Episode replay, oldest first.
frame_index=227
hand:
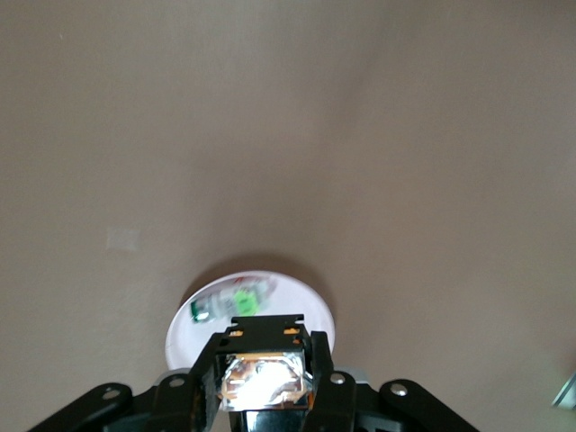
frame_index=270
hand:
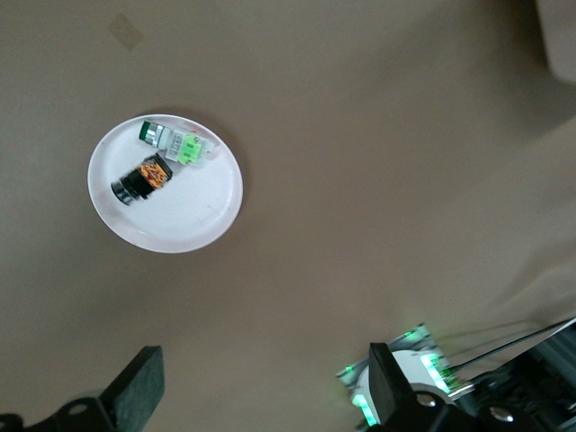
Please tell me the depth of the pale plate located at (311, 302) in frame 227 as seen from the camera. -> Approx. 38.8 cm
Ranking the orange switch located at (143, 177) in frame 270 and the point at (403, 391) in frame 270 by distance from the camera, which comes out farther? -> The orange switch located at (143, 177) in frame 270
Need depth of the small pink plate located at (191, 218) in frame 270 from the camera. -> Approx. 48.0 cm
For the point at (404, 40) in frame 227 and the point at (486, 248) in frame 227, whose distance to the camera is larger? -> The point at (486, 248) in frame 227
